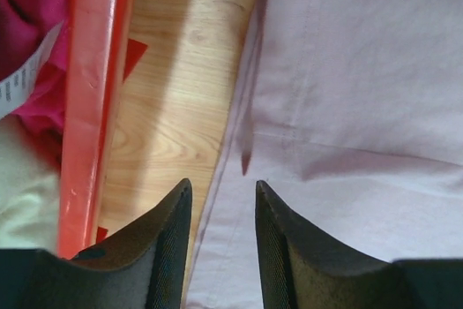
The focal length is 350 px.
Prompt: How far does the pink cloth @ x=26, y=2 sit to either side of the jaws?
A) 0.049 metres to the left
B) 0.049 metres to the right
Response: A

